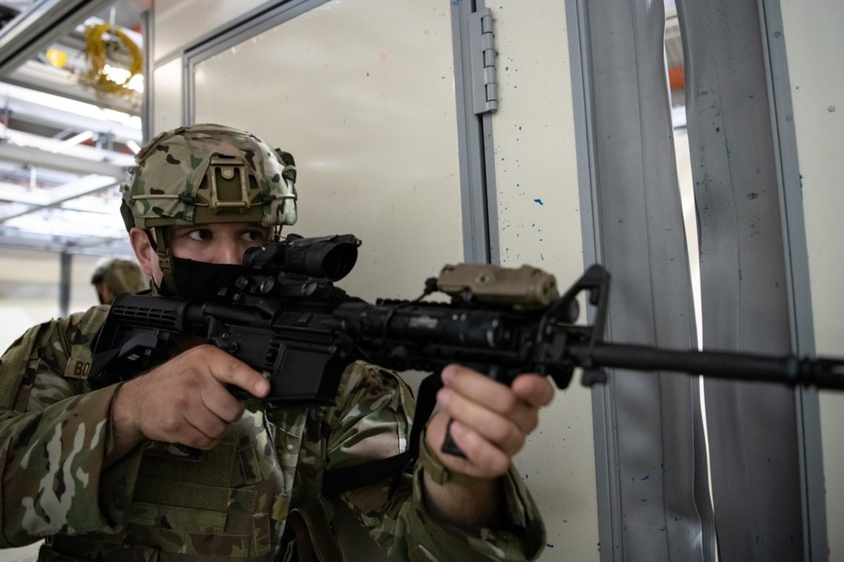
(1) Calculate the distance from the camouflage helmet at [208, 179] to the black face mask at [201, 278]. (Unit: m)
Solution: 0.139m
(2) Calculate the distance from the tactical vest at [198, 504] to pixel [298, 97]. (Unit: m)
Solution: 0.668m
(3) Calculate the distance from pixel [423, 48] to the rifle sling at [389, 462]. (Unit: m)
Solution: 0.578m
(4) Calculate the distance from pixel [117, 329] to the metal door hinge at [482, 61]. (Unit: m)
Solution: 0.641m
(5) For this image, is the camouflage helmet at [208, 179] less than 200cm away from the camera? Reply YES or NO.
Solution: YES
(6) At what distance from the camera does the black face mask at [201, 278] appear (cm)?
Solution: 95.4cm
